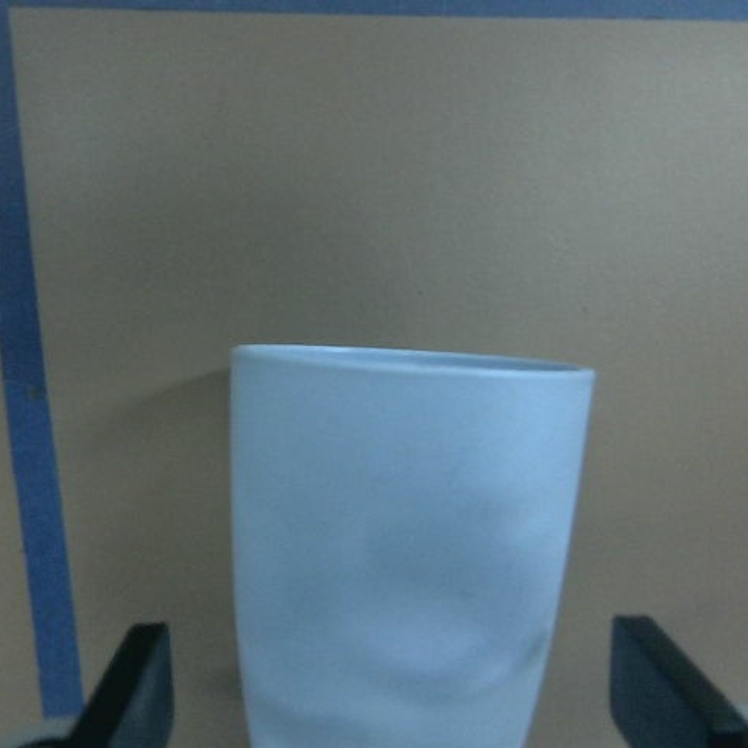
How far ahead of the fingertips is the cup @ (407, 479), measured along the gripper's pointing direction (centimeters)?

1.5

